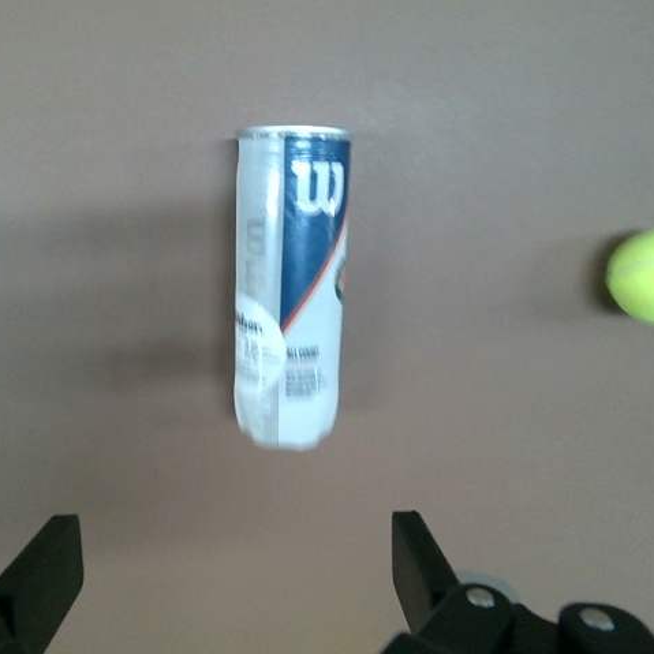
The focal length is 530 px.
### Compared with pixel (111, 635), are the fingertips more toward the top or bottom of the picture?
Top.

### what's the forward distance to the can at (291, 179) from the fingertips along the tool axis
16.3 cm.

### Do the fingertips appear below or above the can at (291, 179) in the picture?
Below.

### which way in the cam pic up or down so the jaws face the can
Up.

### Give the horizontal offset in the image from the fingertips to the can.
Right: 2.4 cm.

